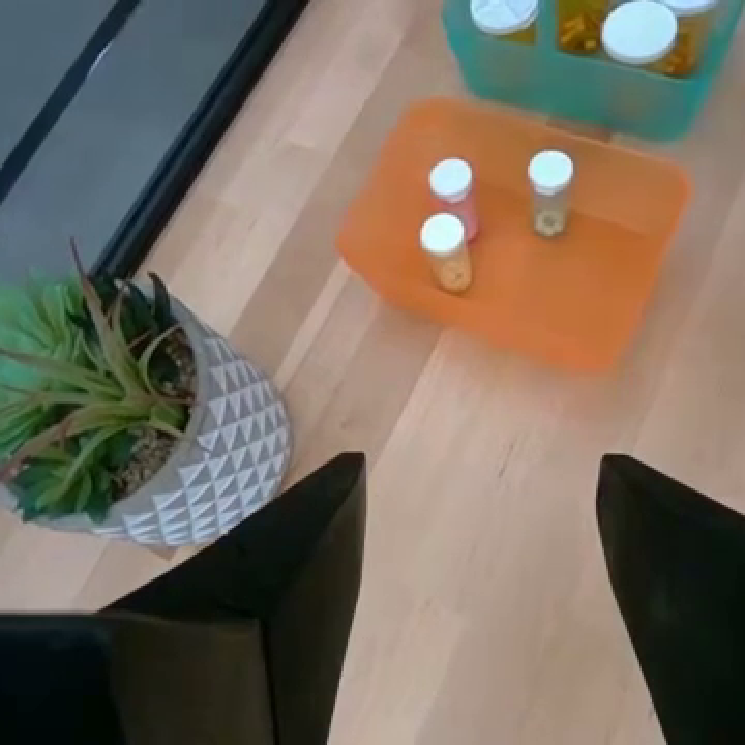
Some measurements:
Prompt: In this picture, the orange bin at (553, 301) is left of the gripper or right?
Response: Right!

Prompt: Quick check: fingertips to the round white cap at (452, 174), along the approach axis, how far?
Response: The round white cap at (452, 174) is 33.8 cm ahead.

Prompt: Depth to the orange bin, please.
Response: Around 44.5 cm.

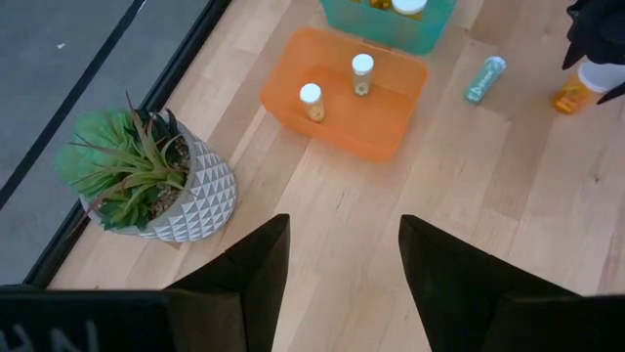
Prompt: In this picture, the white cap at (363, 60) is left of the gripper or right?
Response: Right!

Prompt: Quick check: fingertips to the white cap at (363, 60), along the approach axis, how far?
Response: The white cap at (363, 60) is 32.8 cm ahead.

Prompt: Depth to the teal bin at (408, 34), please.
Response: Around 43.3 cm.

